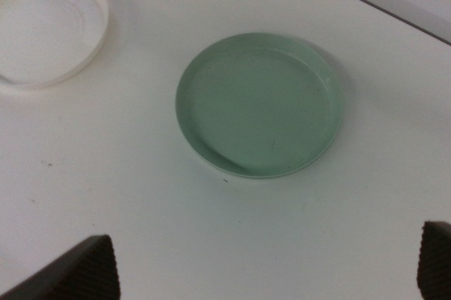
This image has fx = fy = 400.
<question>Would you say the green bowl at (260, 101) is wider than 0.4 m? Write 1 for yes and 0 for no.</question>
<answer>0</answer>
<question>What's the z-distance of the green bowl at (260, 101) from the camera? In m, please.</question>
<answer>I'd say 0.467 m.</answer>
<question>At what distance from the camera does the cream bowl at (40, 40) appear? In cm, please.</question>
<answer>I'd estimate 49.8 cm.</answer>
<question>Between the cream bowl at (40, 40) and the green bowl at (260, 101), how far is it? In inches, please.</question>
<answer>Around 11.1 in, point to point.</answer>
